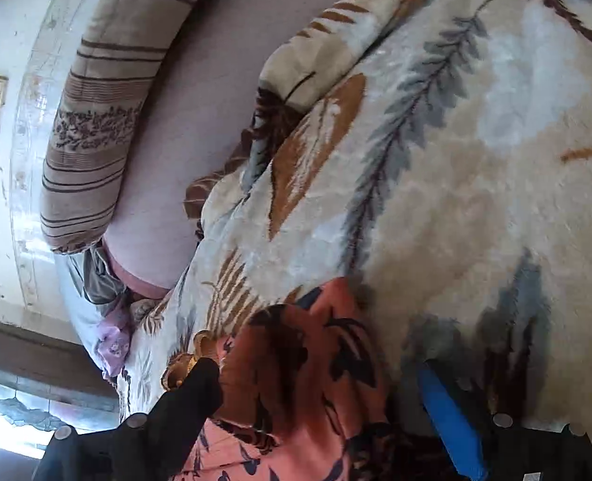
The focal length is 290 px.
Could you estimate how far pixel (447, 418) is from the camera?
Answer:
6.9 centimeters or so.
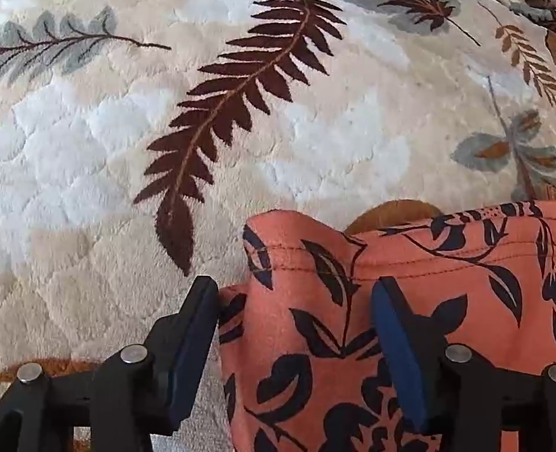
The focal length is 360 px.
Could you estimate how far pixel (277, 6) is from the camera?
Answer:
21.3 centimeters or so.
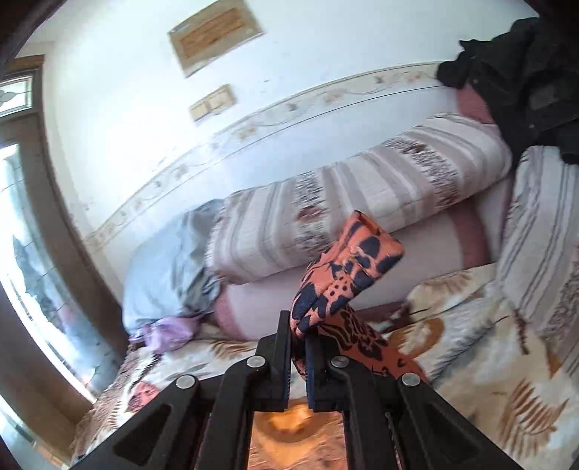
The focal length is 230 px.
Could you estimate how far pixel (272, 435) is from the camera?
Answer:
28.3 centimeters or so.
